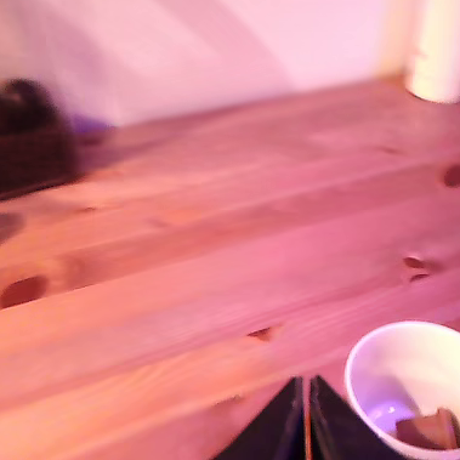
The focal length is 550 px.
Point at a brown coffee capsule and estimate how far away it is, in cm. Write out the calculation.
Position in the image: (437, 431)
Opposite edges: (397, 434), (458, 427)
Span in the image = √((458 - 397)² + (434 - 427)²) = 61 px
Real span ≈ 3.6 cm
Depth = focal length × real span / span in the image = 550 × 3.6 / 61 = 32.5 cm
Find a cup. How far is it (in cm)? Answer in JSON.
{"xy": [413, 368], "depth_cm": 32.4}
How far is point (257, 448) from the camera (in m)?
0.096
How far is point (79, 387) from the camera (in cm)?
37.1
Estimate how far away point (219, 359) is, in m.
0.389
